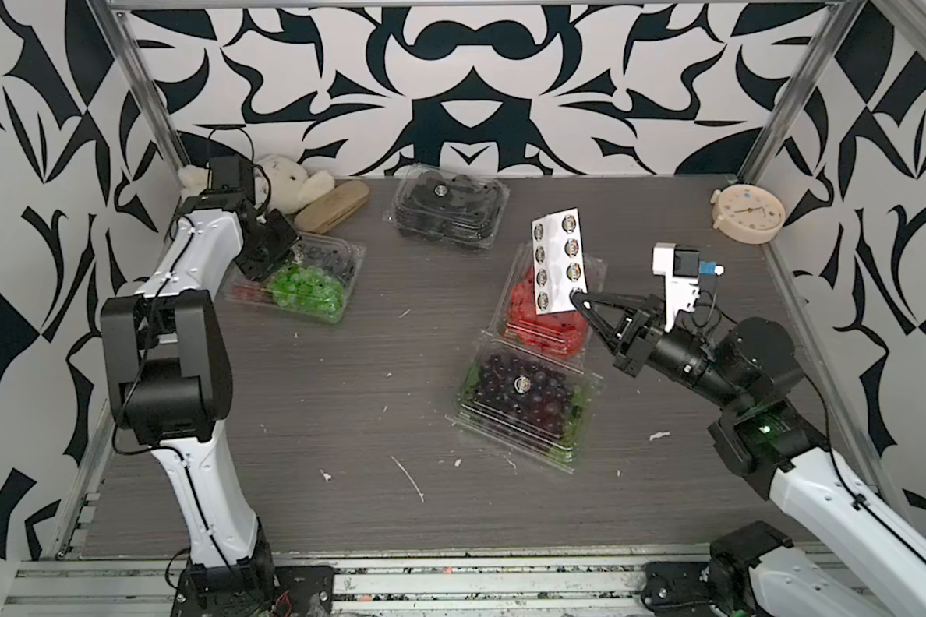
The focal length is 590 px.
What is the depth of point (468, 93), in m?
1.11
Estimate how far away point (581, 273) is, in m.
0.69
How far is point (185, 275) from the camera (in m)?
0.57
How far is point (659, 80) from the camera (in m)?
1.11
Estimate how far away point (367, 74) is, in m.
1.08
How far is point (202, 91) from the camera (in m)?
1.11
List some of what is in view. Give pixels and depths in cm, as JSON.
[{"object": "empty stacked clamshell boxes", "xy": [433, 199], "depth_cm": 109.0}, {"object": "beige alarm clock", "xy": [743, 213], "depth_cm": 113.9}, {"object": "purple grape clamshell box", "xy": [539, 407], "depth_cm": 84.2}]
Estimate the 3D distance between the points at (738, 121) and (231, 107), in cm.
99.6
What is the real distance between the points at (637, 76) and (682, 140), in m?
0.19
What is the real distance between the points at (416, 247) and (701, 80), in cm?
61.6
